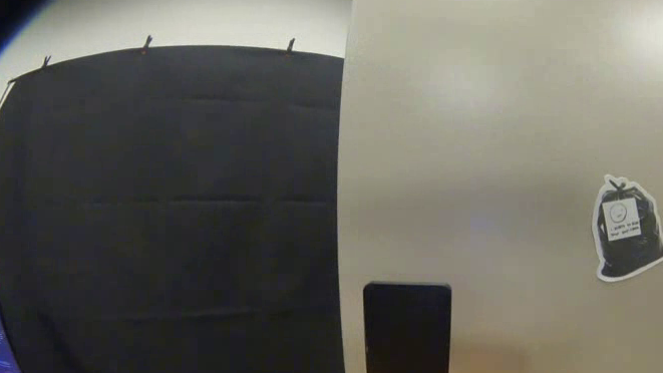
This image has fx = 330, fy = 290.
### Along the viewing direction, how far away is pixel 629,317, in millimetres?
The depth is 83 millimetres.

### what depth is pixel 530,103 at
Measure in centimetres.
Roughly 13.8 centimetres from the viewpoint.

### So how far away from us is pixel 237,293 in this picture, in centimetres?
Its depth is about 59.5 centimetres.

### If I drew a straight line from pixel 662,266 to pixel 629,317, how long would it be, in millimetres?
My estimate is 32 millimetres.

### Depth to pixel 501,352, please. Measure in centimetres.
Around 11.5 centimetres.

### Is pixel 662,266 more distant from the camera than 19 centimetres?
nope

